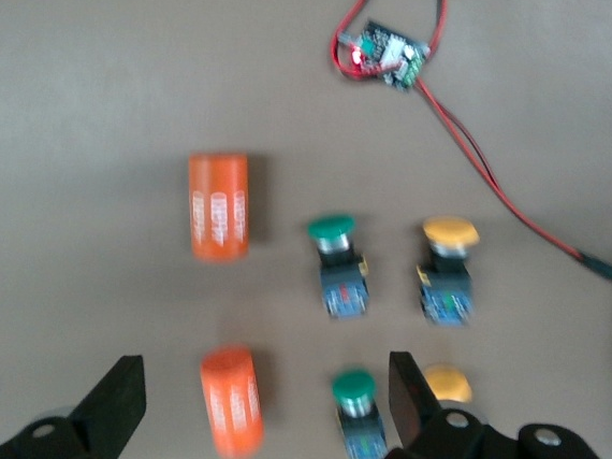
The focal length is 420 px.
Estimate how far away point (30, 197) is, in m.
0.372
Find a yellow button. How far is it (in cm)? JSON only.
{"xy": [450, 232], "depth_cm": 31.6}
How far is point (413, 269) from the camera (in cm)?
34.9
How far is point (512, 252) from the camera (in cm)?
33.6
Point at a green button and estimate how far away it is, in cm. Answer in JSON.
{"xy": [333, 227], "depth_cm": 32.2}
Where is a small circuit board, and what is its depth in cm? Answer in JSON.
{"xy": [401, 55], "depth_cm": 30.0}
